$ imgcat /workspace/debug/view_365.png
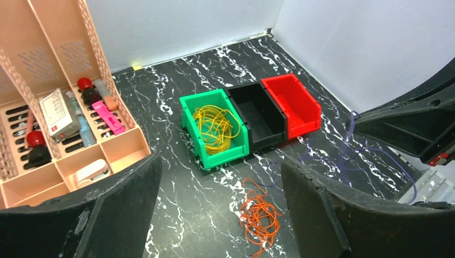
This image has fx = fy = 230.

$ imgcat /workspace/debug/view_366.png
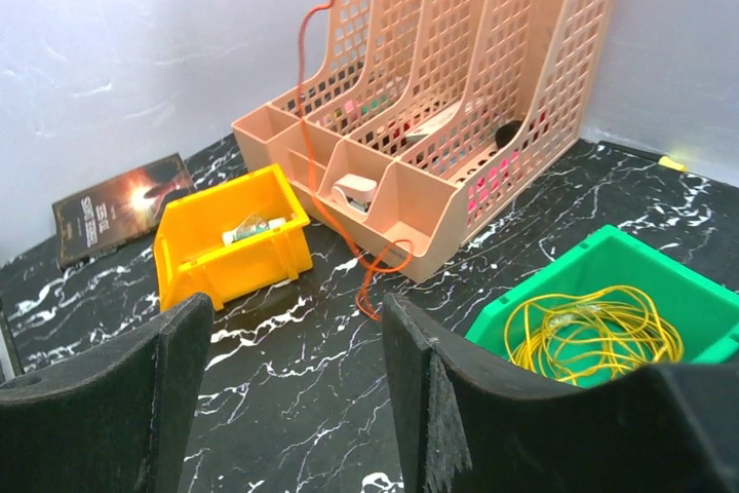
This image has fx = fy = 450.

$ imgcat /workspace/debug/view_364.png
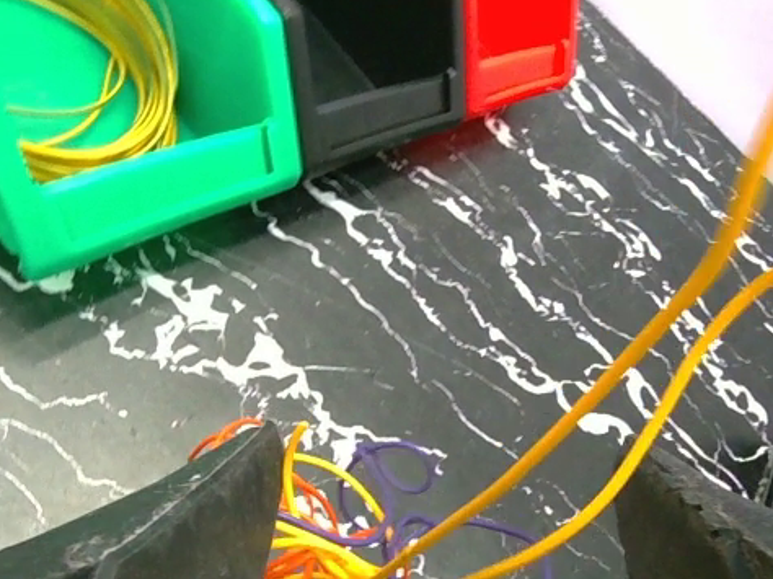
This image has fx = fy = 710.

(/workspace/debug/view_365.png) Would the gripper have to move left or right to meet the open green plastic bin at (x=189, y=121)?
That's left.

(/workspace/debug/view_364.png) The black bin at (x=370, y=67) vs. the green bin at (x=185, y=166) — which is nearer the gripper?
Should be the green bin.

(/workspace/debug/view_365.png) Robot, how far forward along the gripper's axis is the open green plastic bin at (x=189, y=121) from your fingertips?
The open green plastic bin at (x=189, y=121) is 0.281m ahead.

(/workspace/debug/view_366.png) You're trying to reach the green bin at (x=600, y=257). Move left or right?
Right, that's it.

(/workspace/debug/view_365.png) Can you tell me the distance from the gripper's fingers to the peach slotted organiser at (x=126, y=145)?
The gap is 0.411m.

